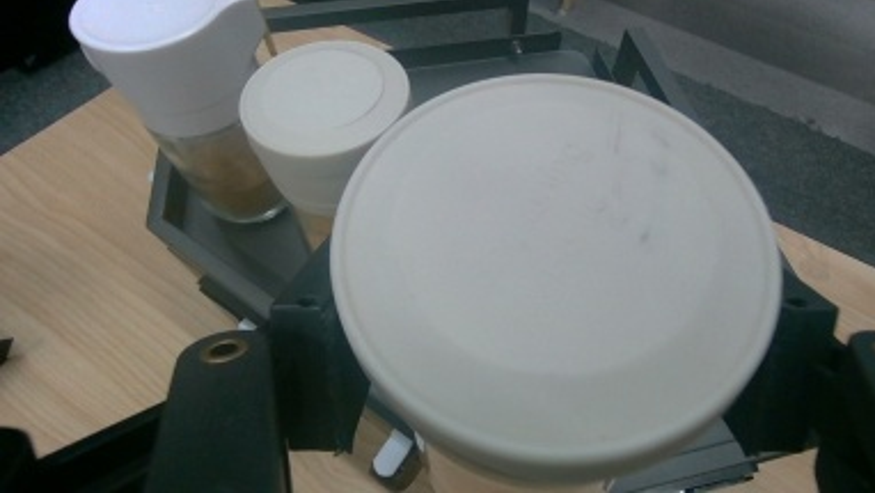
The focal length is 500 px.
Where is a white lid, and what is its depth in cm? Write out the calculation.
Position in the image: (555, 255)
Edges: (426, 103), (684, 439)
Span in pixels = sqrt((684 - 426)^2 + (439 - 103)^2) = 424 px
Real span: about 6.2 cm
Depth = focal length * real span / span in pixels = 500 * 6.2 / 424 = 7.3 cm
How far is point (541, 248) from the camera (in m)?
0.070
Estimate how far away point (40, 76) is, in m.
1.299
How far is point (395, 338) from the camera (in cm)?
6.4
